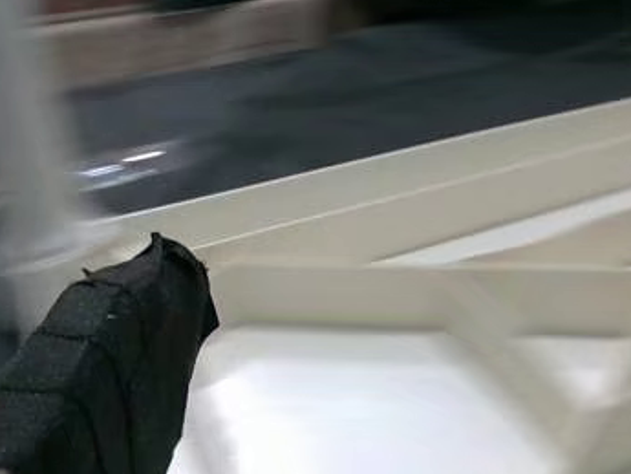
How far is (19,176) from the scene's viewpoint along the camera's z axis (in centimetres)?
34.5

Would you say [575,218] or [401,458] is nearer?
[401,458]

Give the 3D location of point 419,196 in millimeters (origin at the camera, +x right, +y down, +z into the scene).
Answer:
(55, -21, 389)

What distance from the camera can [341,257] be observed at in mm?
380

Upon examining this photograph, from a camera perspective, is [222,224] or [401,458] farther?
[222,224]

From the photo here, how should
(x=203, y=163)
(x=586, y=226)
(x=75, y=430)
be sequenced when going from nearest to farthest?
(x=75, y=430) → (x=586, y=226) → (x=203, y=163)

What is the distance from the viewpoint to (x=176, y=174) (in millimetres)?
504

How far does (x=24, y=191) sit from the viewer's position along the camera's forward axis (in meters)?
0.348

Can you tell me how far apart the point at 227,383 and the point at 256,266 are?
55 millimetres

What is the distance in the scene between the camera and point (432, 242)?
39.2cm

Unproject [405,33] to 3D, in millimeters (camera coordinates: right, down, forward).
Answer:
(98, -220, 792)

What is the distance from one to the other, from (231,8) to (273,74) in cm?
33.2

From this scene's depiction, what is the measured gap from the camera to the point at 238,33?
3.423 feet

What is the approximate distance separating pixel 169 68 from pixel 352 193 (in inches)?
26.82

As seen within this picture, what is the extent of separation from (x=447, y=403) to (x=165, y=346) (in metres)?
0.212

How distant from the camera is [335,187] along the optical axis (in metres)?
0.410

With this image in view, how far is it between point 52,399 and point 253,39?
1.030 m

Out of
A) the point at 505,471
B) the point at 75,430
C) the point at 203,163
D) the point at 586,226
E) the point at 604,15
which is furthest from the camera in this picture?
the point at 604,15

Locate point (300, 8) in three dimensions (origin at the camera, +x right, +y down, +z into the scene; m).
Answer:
(-0.020, -0.328, 1.060)

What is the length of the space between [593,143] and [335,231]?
0.589 ft

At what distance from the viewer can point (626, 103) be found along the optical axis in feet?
1.538

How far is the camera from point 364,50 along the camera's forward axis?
76.2cm

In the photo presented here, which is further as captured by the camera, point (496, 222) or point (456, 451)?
point (496, 222)
